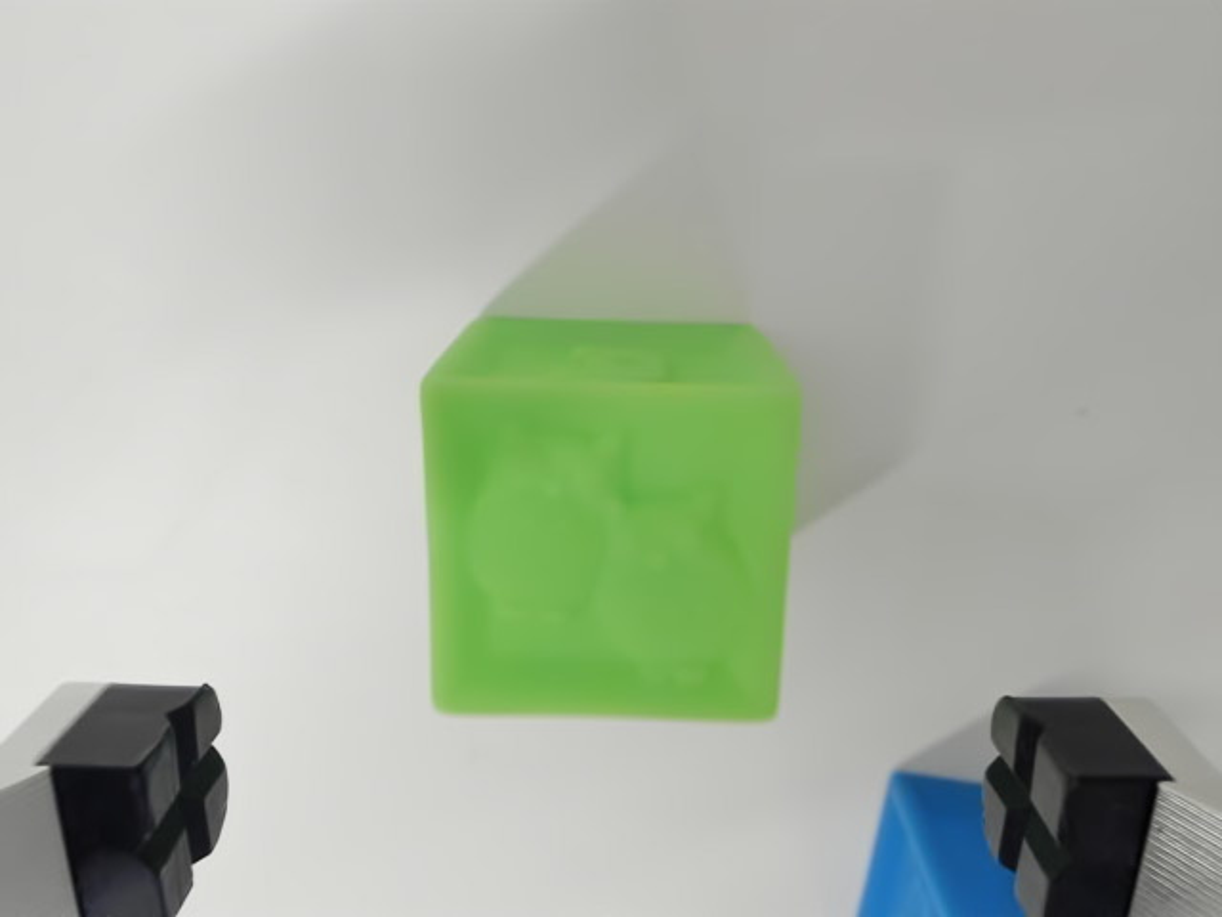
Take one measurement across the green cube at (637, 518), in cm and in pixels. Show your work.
Actual span ≈ 5.3 cm
Opposite edges: (429, 513), (791, 522)
Apparent span = √((791 − 429)² + (522 − 513)²) = 362 px
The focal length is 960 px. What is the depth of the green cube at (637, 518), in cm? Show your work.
Depth = focal length × actual span ÷ apparent span = 960 × 5.3 ÷ 362 = 14.1 cm
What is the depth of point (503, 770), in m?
0.216
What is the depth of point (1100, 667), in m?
0.208
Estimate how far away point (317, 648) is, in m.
0.207
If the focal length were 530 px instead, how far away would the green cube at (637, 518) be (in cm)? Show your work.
Depth = focal length × actual span ÷ apparent span = 530 × 5.3 ÷ 362 = 7.8 cm
